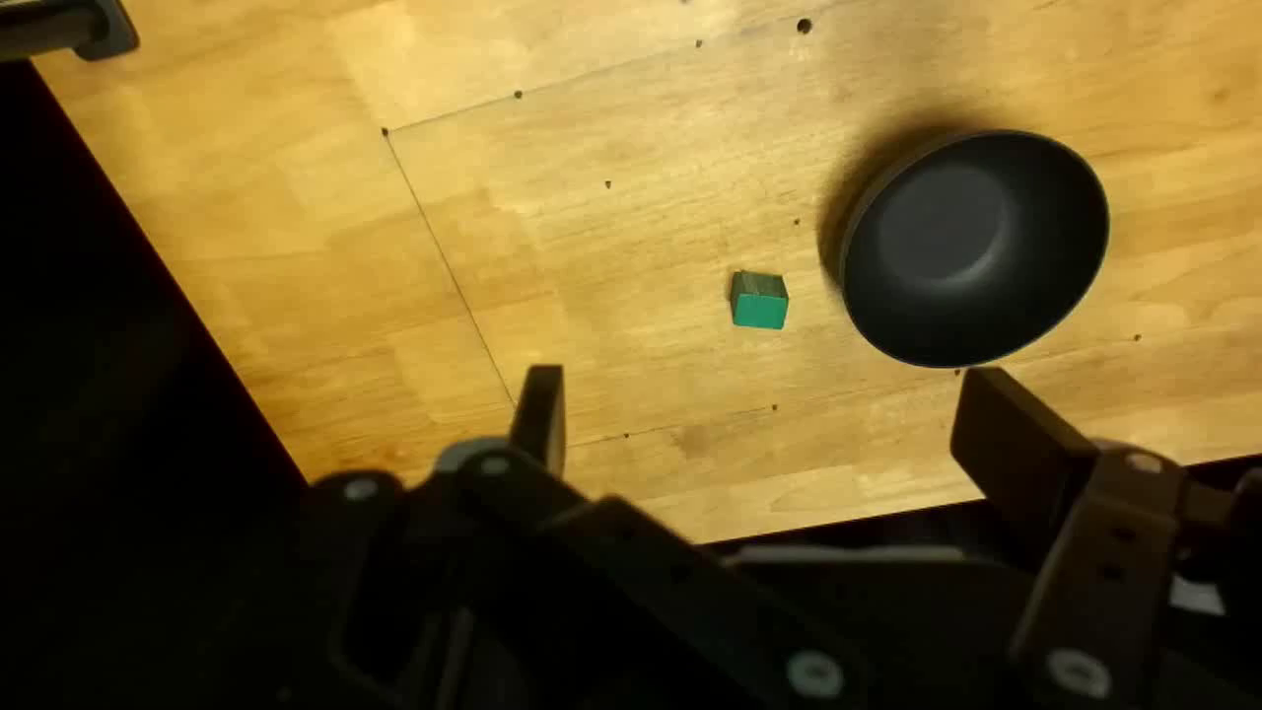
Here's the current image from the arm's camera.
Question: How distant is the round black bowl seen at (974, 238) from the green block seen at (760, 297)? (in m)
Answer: 0.165m

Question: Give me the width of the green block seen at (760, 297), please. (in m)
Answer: 0.042m

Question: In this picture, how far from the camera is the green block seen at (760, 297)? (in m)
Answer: 0.543m

